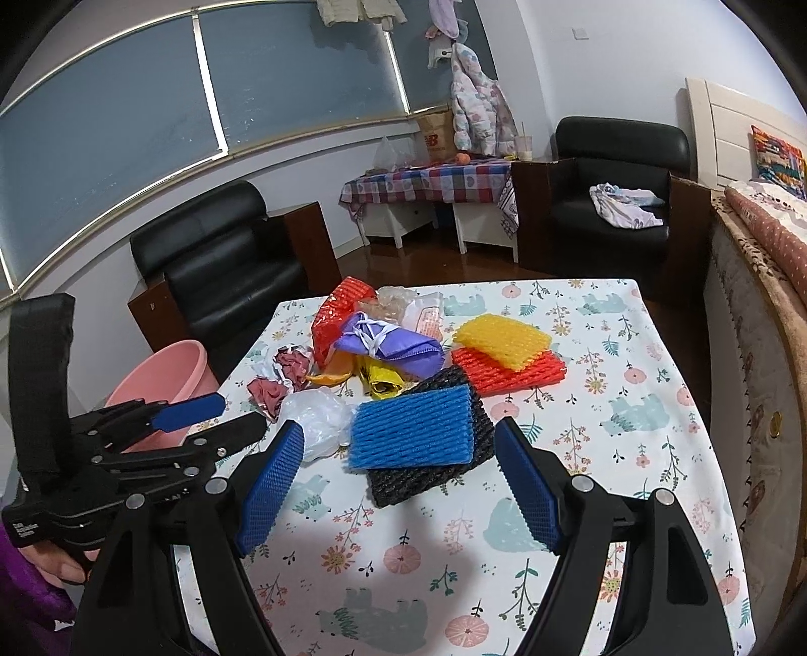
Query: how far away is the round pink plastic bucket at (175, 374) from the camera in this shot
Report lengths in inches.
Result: Approximately 16.2 inches.
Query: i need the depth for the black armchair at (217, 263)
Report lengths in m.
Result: Approximately 1.330 metres.
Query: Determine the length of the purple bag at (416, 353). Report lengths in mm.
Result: Approximately 96 millimetres.
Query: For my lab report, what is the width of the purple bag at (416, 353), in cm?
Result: Approximately 3.4 centimetres.
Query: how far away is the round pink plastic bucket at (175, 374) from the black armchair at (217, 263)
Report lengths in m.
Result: Approximately 1.162 metres.
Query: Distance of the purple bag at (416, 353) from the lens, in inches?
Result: Approximately 10.5 inches.
